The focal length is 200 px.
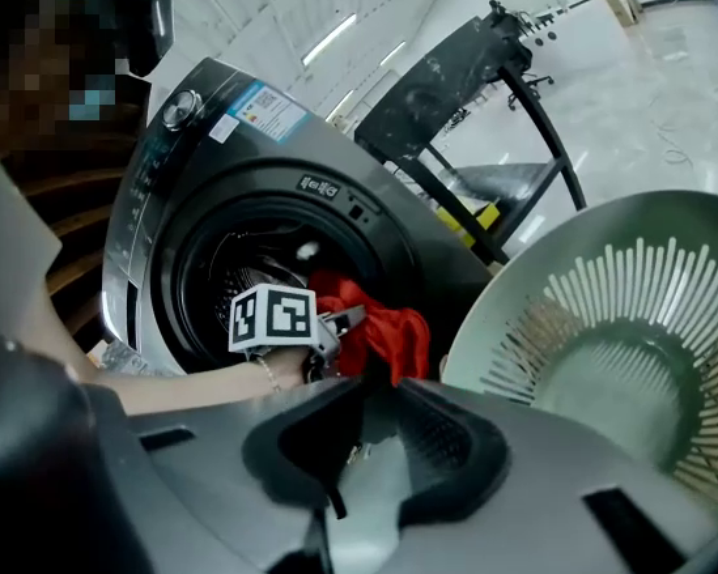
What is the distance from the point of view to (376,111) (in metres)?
0.34

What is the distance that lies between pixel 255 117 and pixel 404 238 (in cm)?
28.9

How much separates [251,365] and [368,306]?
205 mm

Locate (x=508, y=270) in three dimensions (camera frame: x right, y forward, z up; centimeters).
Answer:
(16.1, 17.8, 1.8)

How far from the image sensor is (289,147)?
0.755 ft

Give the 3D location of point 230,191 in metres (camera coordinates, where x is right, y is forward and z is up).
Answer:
(-0.187, 0.245, 0.134)

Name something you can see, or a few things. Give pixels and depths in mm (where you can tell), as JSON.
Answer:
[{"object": "green laundry basket", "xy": [644, 335]}, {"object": "washing machine", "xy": [211, 178], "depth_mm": 227}]

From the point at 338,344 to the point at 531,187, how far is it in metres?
0.75

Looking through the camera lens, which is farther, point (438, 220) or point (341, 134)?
point (438, 220)

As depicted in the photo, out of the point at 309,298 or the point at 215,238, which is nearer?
the point at 309,298

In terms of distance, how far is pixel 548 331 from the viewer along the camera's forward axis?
0.22 meters

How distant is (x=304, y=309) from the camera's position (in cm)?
22.7

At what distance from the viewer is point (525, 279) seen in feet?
0.59

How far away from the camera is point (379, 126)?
352 mm

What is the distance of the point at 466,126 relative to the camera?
8.784 ft

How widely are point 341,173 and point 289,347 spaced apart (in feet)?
0.78

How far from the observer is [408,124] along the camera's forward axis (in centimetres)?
34.9
